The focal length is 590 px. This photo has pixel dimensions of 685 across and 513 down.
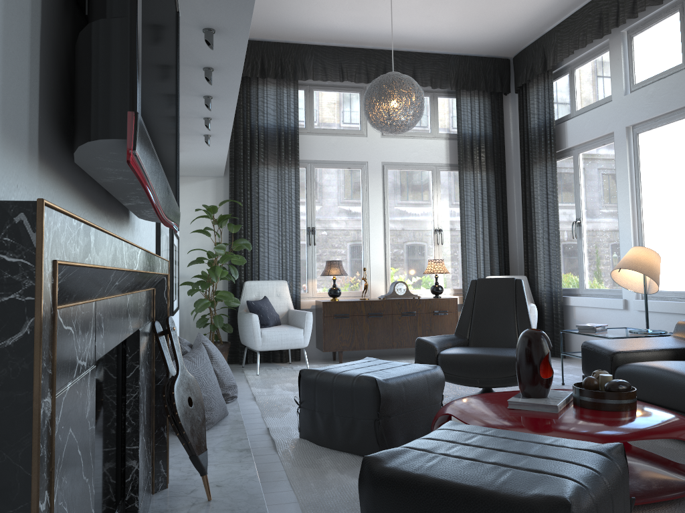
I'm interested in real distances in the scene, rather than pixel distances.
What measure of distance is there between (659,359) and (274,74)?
4390 millimetres

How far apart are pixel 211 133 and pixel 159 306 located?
8.07 ft

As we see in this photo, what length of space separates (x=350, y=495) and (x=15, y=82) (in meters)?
2.07

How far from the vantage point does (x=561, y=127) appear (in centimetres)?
600

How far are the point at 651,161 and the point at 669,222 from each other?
1.76 feet

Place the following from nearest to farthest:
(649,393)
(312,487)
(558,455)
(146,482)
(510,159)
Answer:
(558,455) → (146,482) → (312,487) → (649,393) → (510,159)

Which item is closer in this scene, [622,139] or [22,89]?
[22,89]

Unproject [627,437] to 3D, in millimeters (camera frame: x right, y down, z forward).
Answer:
(994, 715, 2069)

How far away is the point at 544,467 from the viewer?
4.77 feet

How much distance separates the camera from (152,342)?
6.43 ft

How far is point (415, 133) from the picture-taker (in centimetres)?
657

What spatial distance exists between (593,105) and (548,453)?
4732mm

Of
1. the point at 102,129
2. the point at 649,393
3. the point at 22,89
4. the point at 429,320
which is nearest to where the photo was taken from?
the point at 22,89

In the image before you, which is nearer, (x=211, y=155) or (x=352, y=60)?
(x=211, y=155)

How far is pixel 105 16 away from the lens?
0.76 m

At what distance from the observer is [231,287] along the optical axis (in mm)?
5892

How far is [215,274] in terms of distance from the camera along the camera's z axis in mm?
5238

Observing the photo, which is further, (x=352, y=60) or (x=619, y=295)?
(x=352, y=60)

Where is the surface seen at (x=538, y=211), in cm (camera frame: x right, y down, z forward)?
(205, -22, 620)

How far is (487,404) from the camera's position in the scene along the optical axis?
251 cm

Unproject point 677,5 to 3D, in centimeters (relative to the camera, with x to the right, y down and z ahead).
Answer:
(258, -175, 457)

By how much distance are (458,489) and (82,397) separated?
0.92 meters

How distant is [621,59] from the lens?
5135 mm
